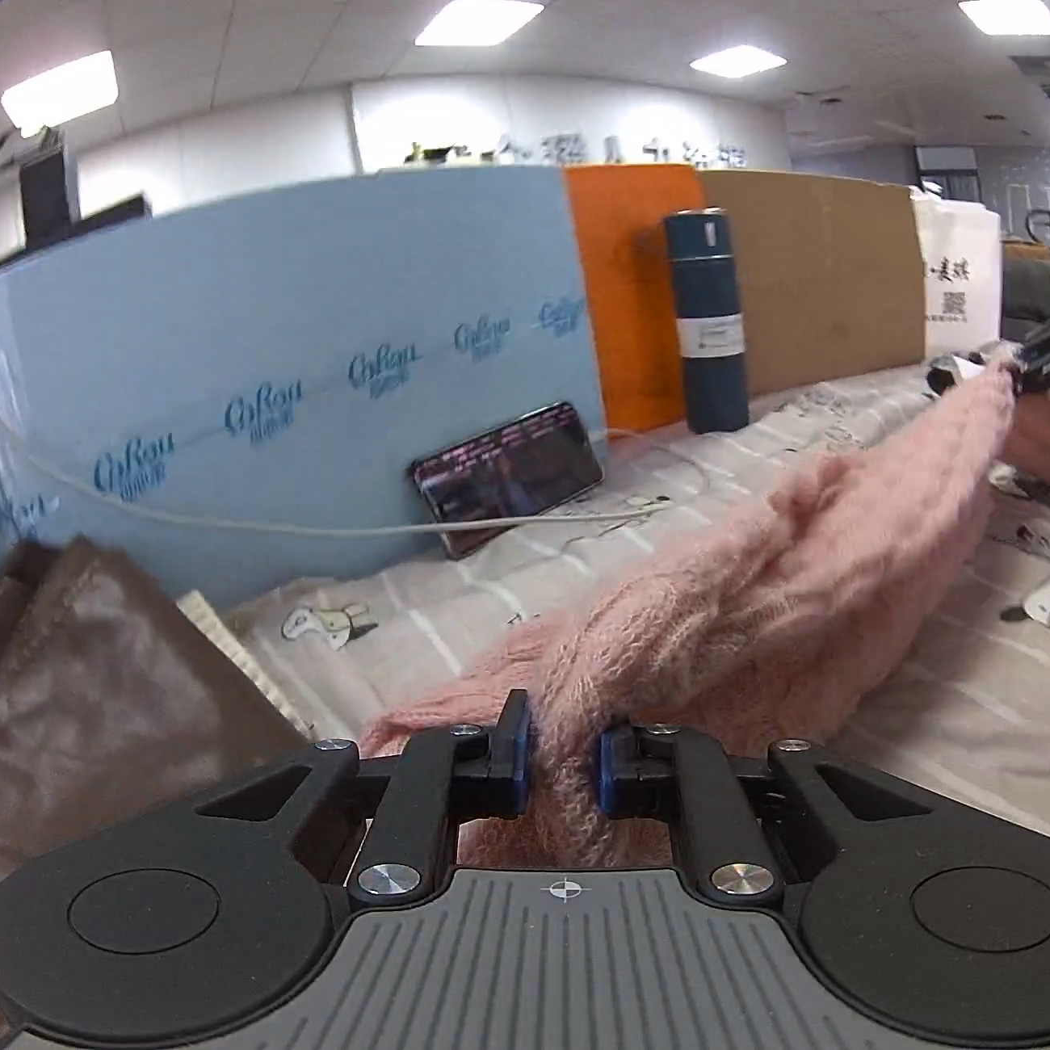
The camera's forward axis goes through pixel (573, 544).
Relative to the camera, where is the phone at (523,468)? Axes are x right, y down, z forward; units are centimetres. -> [-3.5, -6.2, 44.1]
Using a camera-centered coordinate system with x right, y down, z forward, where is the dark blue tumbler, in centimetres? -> [11.5, -28.3, 48.2]
